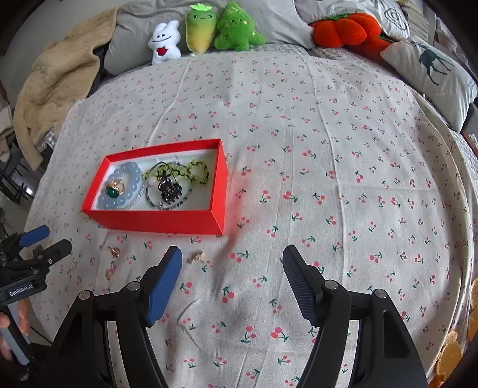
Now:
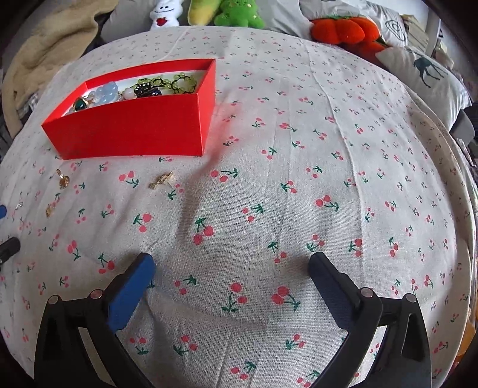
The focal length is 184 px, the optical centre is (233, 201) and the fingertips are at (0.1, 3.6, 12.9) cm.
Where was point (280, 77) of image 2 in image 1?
[285, 125]
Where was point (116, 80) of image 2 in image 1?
[136, 158]
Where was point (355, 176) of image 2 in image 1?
[344, 239]
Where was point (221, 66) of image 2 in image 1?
[228, 121]
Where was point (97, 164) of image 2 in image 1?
[142, 241]
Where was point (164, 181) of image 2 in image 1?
[198, 259]
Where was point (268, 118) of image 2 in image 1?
[273, 188]
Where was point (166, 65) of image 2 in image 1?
[178, 146]
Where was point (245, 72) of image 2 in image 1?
[251, 125]
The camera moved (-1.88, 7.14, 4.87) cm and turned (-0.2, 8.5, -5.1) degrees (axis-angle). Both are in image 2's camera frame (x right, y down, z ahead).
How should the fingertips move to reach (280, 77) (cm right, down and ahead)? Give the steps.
Match in image 1: (285, 125)
Lens distortion: too large to triangulate
Estimated depth ≈ 21.9 cm
Right of the camera ≈ 6.9 cm
Down from the camera ≈ -18.3 cm
Offset = (right, down, depth) - fingertips = (6.9, -18.3, 21.9) - (0.1, 3.6, 12.9) = (6.8, -21.9, 9.0) cm
Between the fingers? no
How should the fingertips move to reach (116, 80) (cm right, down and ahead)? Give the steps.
Match in image 1: (136, 158)
Lens distortion: too large to triangulate
Estimated depth ≈ 15.1 cm
Right of the camera ≈ -14.1 cm
Down from the camera ≈ -14.6 cm
Offset = (right, down, depth) - fingertips = (-14.1, -14.6, 15.1) - (0.1, 3.6, 12.9) = (-14.2, -18.2, 2.2) cm
Between the fingers? no
